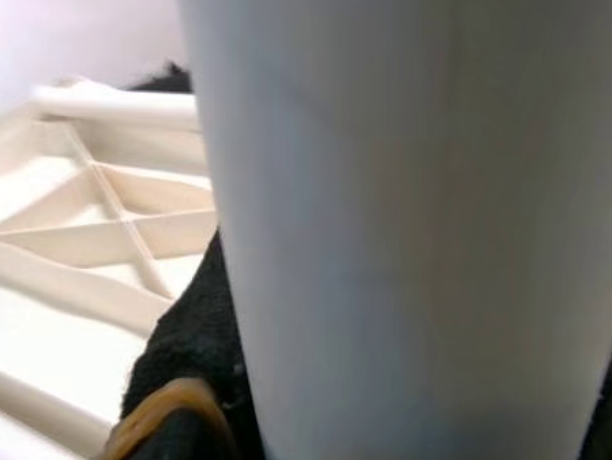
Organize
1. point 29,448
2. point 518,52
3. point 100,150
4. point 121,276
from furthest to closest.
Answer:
point 100,150 → point 121,276 → point 29,448 → point 518,52

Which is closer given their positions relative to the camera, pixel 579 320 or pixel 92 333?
pixel 579 320

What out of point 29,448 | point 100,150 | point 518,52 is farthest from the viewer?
point 100,150

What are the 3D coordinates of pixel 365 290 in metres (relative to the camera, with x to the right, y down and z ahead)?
(0.007, 0.007, 0.060)

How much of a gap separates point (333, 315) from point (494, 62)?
1.28 inches

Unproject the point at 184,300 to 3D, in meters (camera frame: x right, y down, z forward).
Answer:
(-0.016, 0.009, 0.074)

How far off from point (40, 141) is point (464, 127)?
0.466m

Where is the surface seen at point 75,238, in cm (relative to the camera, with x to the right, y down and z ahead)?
(-13.5, 0.5, 33.1)

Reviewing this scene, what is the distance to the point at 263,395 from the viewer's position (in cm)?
6.6

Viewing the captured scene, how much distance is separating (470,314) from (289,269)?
2.1cm

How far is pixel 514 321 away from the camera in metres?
0.060

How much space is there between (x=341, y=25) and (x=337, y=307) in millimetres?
31

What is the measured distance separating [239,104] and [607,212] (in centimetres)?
3.9

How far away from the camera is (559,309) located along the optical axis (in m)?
0.060

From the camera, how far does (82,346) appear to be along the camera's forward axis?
284mm

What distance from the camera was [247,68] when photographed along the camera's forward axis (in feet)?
0.176

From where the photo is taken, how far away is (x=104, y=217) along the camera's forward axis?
14.63 inches

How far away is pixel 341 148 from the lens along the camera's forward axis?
0.053 m

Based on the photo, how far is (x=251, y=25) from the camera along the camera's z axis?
0.167ft

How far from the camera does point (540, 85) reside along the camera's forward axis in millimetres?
47

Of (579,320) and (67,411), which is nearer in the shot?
(579,320)

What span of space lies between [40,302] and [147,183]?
0.359ft
